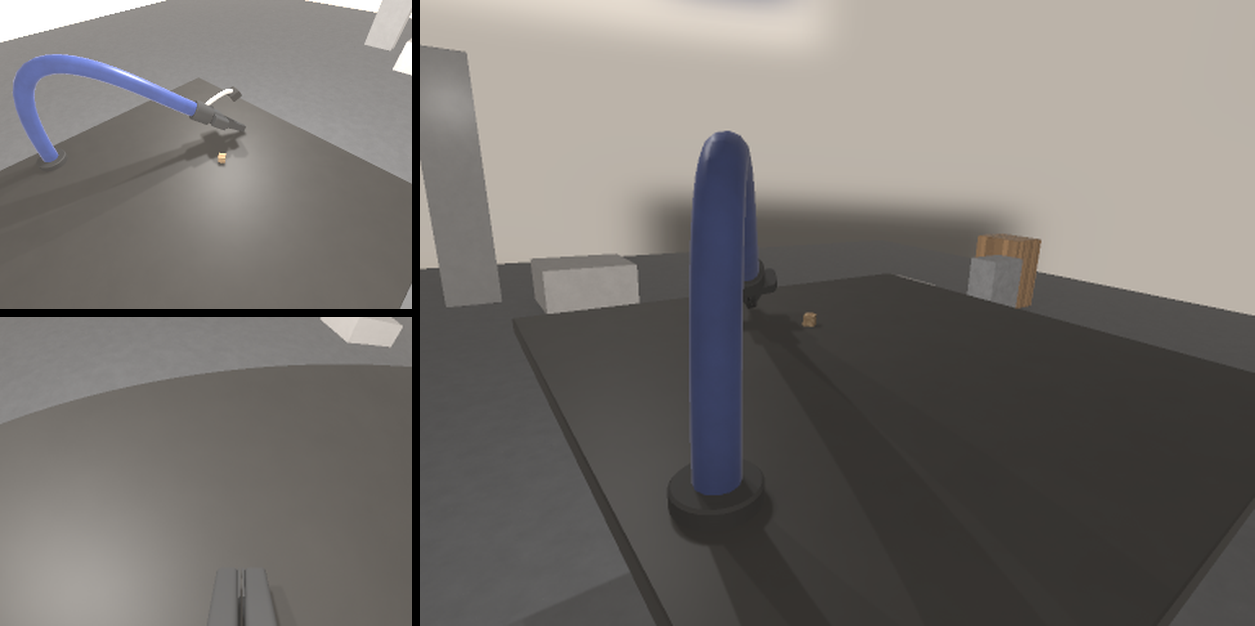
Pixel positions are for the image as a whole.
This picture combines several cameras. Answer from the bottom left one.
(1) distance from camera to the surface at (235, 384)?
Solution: Roughly 21.4 cm from the viewpoint.
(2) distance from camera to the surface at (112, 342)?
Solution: Roughly 139.3 cm from the viewpoint.
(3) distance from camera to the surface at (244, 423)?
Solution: Roughly 19.1 cm from the viewpoint.
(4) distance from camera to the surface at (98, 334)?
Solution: Roughly 143.9 cm from the viewpoint.
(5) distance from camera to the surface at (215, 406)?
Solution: Roughly 19.7 cm from the viewpoint.
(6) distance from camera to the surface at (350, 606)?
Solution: Roughly 12.4 cm from the viewpoint.
